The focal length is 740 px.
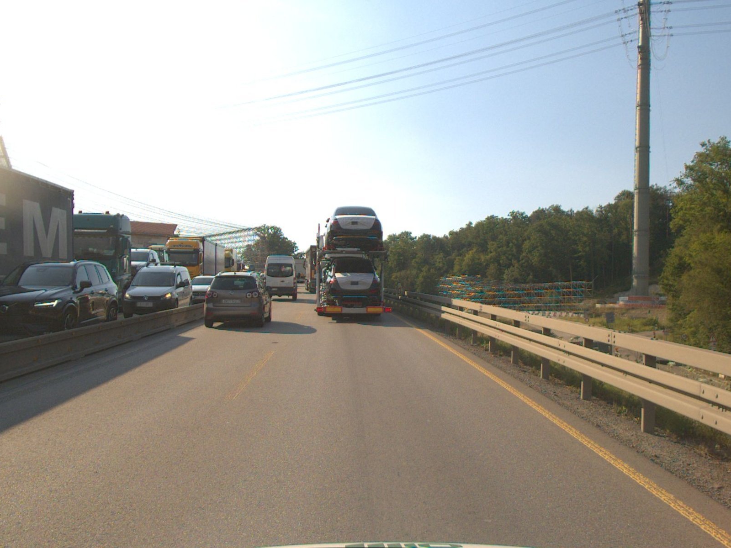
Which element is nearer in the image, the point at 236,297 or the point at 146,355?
the point at 146,355

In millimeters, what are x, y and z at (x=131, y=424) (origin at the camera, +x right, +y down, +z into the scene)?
(-2369, 1447, 7479)

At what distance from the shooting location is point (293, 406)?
8.41 meters

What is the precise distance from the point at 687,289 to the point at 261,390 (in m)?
64.2

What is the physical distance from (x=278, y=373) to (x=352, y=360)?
2.19m

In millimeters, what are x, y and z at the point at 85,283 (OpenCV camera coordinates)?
(-6124, 198, 16141)

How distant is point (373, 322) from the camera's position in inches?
925

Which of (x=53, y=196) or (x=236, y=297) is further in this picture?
(x=53, y=196)

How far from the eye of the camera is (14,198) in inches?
765

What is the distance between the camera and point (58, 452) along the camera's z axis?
626 centimetres

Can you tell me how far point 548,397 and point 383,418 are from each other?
102 inches

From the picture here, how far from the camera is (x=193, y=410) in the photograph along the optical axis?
26.8ft

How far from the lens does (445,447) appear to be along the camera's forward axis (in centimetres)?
656

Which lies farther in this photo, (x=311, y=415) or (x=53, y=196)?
(x=53, y=196)

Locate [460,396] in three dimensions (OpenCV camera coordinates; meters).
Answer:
(1.19, 1.47, 9.27)

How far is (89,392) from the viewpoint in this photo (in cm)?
922

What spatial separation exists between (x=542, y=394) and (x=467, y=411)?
1.65m

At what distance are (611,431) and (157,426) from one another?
447cm

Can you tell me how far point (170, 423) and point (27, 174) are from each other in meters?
15.3

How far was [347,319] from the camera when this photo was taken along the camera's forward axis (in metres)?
25.2

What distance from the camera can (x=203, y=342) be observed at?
16382 millimetres

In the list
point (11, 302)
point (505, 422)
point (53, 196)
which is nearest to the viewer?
point (505, 422)

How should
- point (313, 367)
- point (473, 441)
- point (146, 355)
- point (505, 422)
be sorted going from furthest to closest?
point (146, 355)
point (313, 367)
point (505, 422)
point (473, 441)
